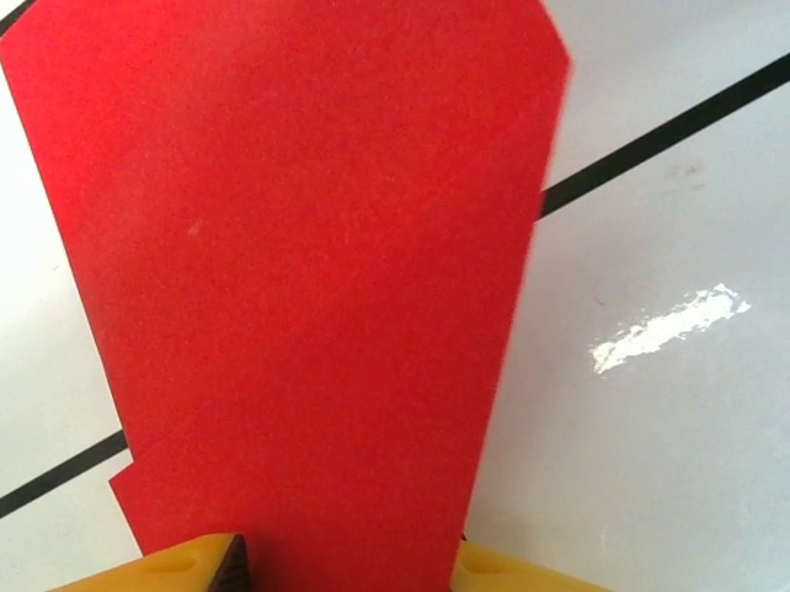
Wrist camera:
Before approaching the red paper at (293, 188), how far must I move horizontally and vertically to be lined up?
Options: left 0 inches, down 2 inches | left 0 inches, up 2 inches
left 0 inches, up 2 inches
